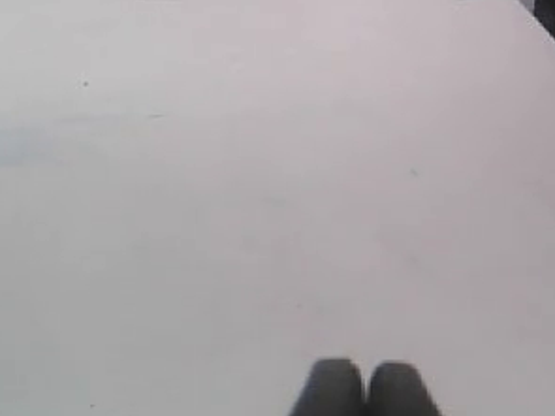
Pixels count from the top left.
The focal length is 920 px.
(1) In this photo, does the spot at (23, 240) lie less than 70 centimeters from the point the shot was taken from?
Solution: yes
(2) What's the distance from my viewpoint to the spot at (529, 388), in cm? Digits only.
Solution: 33.3
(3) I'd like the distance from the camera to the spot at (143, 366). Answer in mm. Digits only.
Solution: 356
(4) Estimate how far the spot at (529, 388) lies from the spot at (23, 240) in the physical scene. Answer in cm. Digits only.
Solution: 22.8
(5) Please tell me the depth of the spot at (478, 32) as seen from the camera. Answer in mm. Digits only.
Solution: 569
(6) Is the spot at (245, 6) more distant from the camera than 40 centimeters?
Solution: yes
